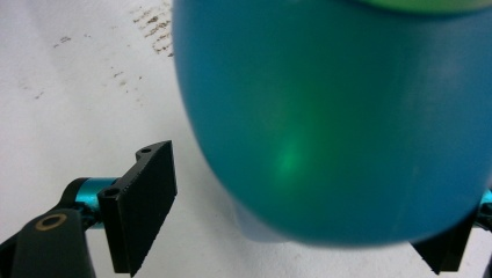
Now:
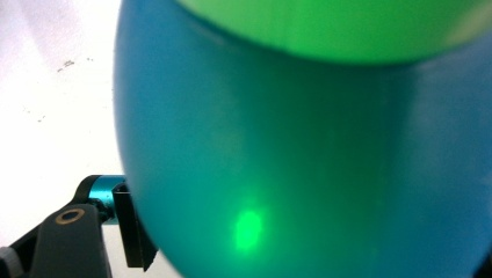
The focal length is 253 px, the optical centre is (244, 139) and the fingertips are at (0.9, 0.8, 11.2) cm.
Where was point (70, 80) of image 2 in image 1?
[67, 56]
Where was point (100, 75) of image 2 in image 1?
[98, 53]
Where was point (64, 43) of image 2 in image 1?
[59, 18]
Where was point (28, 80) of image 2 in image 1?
[23, 55]
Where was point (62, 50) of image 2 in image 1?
[57, 25]
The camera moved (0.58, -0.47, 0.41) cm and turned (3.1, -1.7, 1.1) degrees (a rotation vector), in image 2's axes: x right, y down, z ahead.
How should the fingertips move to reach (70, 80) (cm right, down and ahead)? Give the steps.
Same point in image 1: (67, 56)
Lens distortion: small
Corrected for the turn = (67, 56) rotated by (-3.1, 1.7, -1.1) degrees = (79, 76)
Disparity in x = 79 - 70 = 9 px, too small to triangulate
Estimated depth ≈ 22.6 cm
Right of the camera ≈ -15.8 cm
Down from the camera ≈ -5.4 cm
From the fingertips = (right, down, depth) - fingertips = (-15.8, -5.4, 22.6) - (0.9, 0.8, 11.2) = (-16.7, -6.2, 11.4) cm
If I closed now, would that point be between the fingertips? no
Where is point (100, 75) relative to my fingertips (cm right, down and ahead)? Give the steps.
Same point in image 1: (98, 53)
Lens distortion: small
Corrected for the turn = (98, 53) rotated by (-3.1, 1.7, -1.1) degrees = (109, 72)
Disparity in x = 109 - 100 = 9 px, too small to triangulate
Estimated depth ≈ 22.6 cm
Right of the camera ≈ -13.1 cm
Down from the camera ≈ -5.8 cm
From the fingertips = (right, down, depth) - fingertips = (-13.1, -5.8, 22.6) - (0.9, 0.8, 11.2) = (-14.0, -6.6, 11.4) cm
If I closed now, would that point be between the fingertips? no
